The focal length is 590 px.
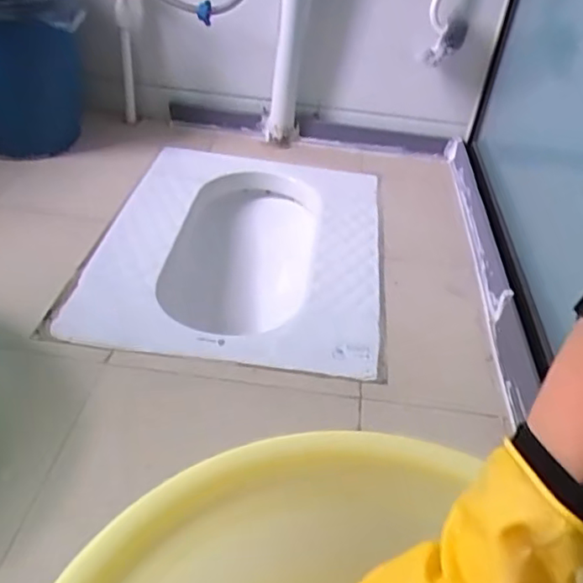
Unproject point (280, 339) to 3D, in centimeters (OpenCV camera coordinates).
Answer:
(-1.4, 6.1, 75.3)

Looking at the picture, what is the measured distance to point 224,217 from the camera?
3.501 ft

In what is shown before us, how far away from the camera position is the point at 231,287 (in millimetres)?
1082

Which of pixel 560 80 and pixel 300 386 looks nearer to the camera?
pixel 300 386

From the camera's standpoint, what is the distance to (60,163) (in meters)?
1.110

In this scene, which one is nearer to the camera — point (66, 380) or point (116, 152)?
point (66, 380)

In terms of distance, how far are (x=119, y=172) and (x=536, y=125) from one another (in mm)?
795

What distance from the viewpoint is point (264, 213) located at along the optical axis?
111.5cm

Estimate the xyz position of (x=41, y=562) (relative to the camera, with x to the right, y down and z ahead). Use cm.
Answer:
(-21.8, 23.6, 51.7)

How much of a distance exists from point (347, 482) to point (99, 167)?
0.905 meters

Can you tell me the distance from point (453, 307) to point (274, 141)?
56.1cm

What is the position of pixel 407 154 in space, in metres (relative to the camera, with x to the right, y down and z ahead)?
(0.234, -0.276, 1.201)

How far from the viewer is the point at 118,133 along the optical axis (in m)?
1.247

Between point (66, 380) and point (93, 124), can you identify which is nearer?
point (66, 380)

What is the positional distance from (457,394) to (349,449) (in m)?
0.315

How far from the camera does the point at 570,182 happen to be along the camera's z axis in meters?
1.115

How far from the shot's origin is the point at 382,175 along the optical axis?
1.135 metres

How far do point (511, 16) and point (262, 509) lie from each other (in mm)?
956

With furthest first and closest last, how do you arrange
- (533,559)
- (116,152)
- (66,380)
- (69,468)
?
1. (116,152)
2. (66,380)
3. (69,468)
4. (533,559)

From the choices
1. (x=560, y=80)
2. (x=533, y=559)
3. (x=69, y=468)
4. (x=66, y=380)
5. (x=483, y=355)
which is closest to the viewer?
(x=533, y=559)

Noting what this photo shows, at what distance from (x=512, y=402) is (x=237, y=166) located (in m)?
0.680

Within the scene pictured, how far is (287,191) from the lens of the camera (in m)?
1.140

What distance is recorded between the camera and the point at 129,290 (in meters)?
0.814
